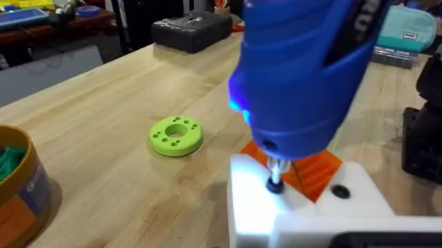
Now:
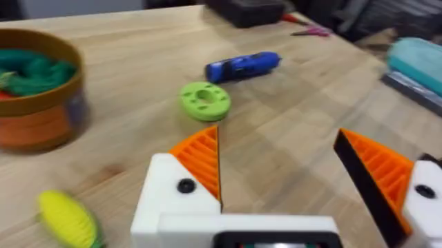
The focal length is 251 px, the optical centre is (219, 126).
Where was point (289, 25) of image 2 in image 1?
[240, 34]
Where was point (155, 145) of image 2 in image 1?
[135, 200]
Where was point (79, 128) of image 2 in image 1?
[49, 211]
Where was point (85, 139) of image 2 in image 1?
[59, 221]
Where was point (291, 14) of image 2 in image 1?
[239, 24]
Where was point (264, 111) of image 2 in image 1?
[240, 124]
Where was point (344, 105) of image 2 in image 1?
hidden
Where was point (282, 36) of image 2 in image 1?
[237, 47]
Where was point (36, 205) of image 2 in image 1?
out of view
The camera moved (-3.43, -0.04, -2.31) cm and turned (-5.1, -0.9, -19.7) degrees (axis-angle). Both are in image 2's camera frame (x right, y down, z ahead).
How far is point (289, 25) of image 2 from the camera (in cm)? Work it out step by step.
Match in image 1: (240, 34)
Lens distortion: small
Without the rotation = (240, 34) rotated by (5.1, 0.9, 19.7) degrees = (280, 22)
Shift in x = 280 - 289 = -9 px, too small to triangulate
Depth ≈ 86.1 cm
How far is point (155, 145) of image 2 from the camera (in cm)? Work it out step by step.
Match in image 1: (135, 200)
Lens distortion: small
Without the rotation = (135, 200) rotated by (5.1, 0.9, 19.7) degrees = (125, 145)
Shift in x = 125 - 155 = -30 px
Pixels from centre = 125 - 219 = -94 px
Depth = (focal length * move right - pixels from centre * move ahead) / shift = (251 * (-3.43) - (-94) * (-2.31)) / (-30) = (-860.93 - 217.14) / (-30) = -1078.07 / (-30) = 35.9 cm
